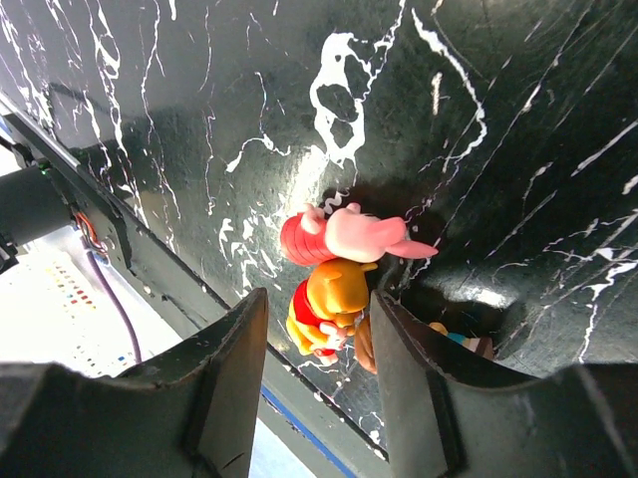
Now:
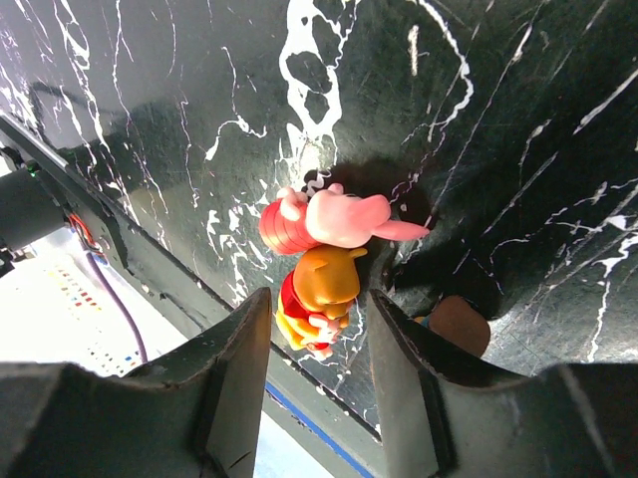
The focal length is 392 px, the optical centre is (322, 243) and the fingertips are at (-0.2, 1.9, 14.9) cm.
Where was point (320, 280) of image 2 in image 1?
[333, 290]
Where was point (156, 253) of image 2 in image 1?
[162, 256]
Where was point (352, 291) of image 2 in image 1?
[362, 302]
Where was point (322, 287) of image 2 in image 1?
[335, 297]
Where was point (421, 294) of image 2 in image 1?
[424, 308]
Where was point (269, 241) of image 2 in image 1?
[288, 252]
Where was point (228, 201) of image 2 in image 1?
[244, 211]
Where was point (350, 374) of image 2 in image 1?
[349, 382]
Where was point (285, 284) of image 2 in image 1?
[298, 292]
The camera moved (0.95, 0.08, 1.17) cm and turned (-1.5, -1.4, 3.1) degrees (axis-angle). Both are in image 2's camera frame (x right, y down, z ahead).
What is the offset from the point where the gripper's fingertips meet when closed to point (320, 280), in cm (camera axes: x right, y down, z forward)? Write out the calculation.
In image 1: (333, 290)
Lens distortion: small
Without the rotation = (333, 290) rotated by (1.5, 1.4, -3.1) degrees = (345, 279)
Disparity in x = 345 - 320 = 25 px
Pixels from centre = 345 - 322 = 23 px
Depth = (focal length · move right - pixels from centre · move ahead) / disparity = (392 · 0.95 - 23 · 1.17) / 25 = (372.4 - 26.91) / 25 = 345.49 / 25 = 13.8 cm
Right of the camera = (x - centre x) · depth / focal length = (320 - 322) · 13.8 / 392 = -0.1 cm
Down from the camera = (y - centre y) · depth / focal length = (280 - 243) · 13.8 / 392 = 1.3 cm
Offset = (right, down, depth) - fingertips = (-0.1, 1.3, 13.8) - (-0.2, 1.9, 14.9) = (0.1, -0.6, -1.1) cm
Is that point where the fingertips would close? maybe
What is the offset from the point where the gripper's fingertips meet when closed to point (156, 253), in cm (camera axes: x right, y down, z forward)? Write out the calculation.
In image 1: (162, 256)
Lens distortion: small
Without the rotation = (162, 256) rotated by (1.5, 1.4, -3.1) degrees = (174, 254)
Disparity in x = 174 - 156 = 18 px
Pixels from centre = 174 - 322 = -148 px
Depth = (focal length · move right - pixels from centre · move ahead) / disparity = (392 · 0.95 - (-148) · 1.17) / 18 = (372.4 - (-173.16)) / 18 = 545.56 / 18 = 30.3 cm
Right of the camera ≈ -13.0 cm
Down from the camera ≈ 0.8 cm
Offset = (right, down, depth) - fingertips = (-13.0, 0.8, 30.3) - (-0.2, 1.9, 14.9) = (-12.8, -1.1, 15.4) cm
Is that point where the fingertips would close? no
